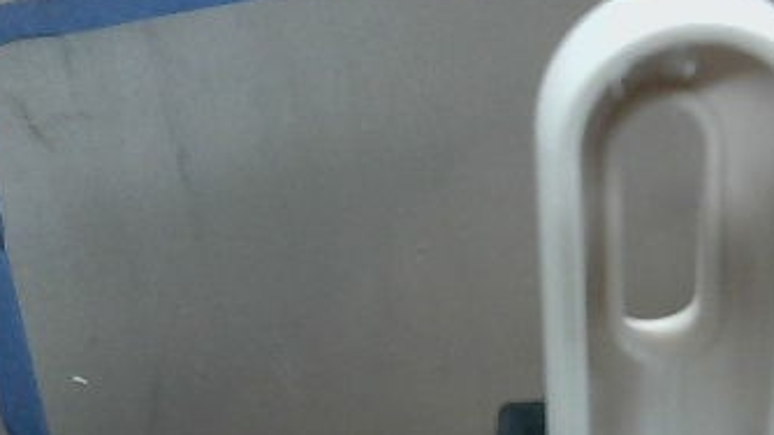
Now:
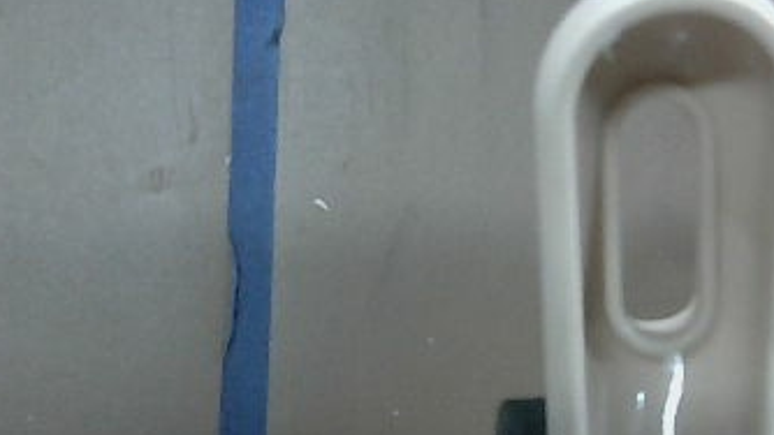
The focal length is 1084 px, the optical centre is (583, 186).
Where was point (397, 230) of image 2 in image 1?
[155, 385]
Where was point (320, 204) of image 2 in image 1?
[79, 380]
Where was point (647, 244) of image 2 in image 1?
[379, 343]
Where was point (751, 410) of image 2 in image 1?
moved
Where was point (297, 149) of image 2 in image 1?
[46, 337]
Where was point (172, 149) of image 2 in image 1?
out of view
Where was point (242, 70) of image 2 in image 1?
out of view
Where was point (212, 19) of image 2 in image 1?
out of view
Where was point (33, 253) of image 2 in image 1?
out of view
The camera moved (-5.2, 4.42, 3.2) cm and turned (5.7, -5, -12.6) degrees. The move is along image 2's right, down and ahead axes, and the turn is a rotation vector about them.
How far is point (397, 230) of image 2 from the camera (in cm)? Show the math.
In image 1: (155, 385)
Lens distortion: small
With the camera's turn undone = (155, 385) rotated by (-5.7, 5, 12.6) degrees = (210, 402)
Shift in x = 210 − 397 = -187 px
Pixels from centre = 210 − 583 = -373 px
Depth = (focal length × move right − pixels from centre × move ahead) ÷ shift = (1084 × (-5.2) − (-373) × 3.2) ÷ (-187) = (-5636.8 − (-1193.6)) ÷ (-187) = -4443.2 ÷ (-187) = 23.8 cm
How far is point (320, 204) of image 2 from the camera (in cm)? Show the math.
In image 1: (79, 380)
Lens distortion: small
With the camera's turn undone = (79, 380) rotated by (-5.7, 5, 12.6) degrees = (141, 380)
Shift in x = 141 − 320 = -179 px
Pixels from centre = 141 − 583 = -442 px
Depth = (focal length × move right − pixels from centre × move ahead) ÷ shift = (1084 × (-5.2) − (-442) × 3.2) ÷ (-179) = (-5636.8 − (-1414.4)) ÷ (-179) = -4222.4 ÷ (-179) = 23.6 cm
